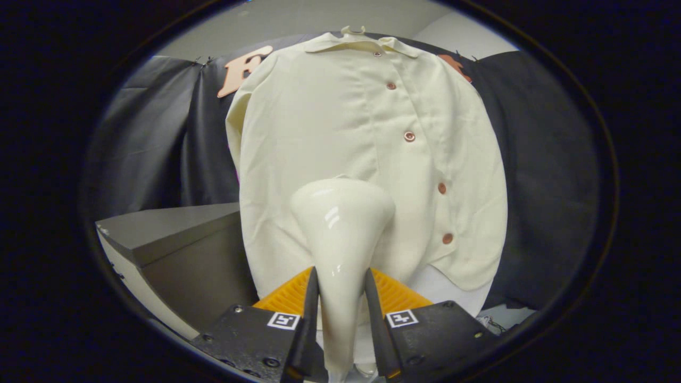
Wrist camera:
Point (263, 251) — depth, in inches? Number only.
6.6
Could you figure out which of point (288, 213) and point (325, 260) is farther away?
point (288, 213)
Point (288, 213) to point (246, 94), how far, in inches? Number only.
8.2
